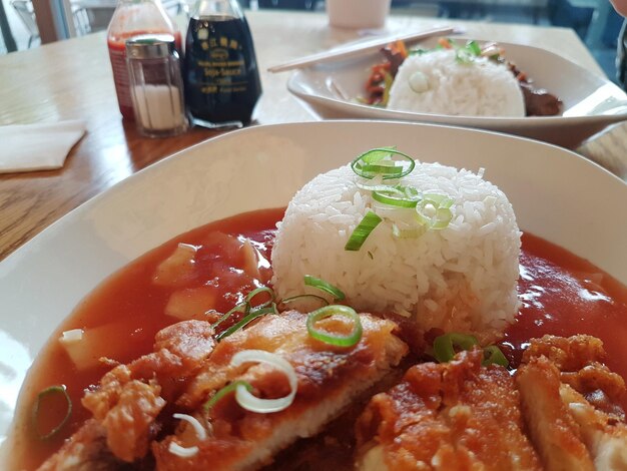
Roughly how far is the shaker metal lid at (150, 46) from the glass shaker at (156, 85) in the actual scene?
3.2 centimetres
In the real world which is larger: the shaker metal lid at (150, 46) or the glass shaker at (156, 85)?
the glass shaker
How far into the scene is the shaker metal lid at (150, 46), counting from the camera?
65.2 centimetres
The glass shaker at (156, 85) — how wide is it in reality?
4.2 centimetres
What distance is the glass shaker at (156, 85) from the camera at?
66.6 centimetres
